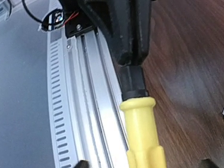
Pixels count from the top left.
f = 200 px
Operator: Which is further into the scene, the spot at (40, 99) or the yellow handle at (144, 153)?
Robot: spot at (40, 99)
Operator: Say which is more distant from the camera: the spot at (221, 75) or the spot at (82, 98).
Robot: spot at (82, 98)
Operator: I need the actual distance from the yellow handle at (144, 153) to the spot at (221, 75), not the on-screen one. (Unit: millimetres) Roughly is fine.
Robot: 225
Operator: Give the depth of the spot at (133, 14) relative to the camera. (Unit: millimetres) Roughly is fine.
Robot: 99
